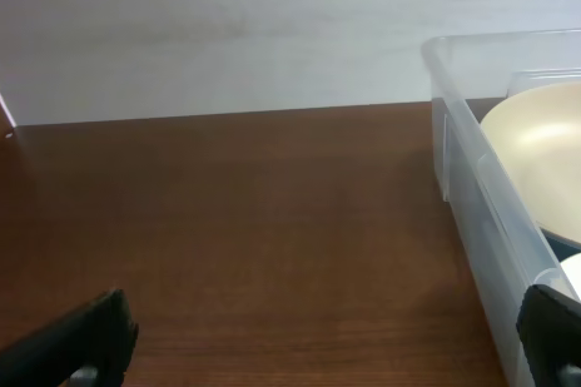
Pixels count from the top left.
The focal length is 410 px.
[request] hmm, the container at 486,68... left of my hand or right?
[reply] right
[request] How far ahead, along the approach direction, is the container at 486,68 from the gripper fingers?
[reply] 13.1 inches
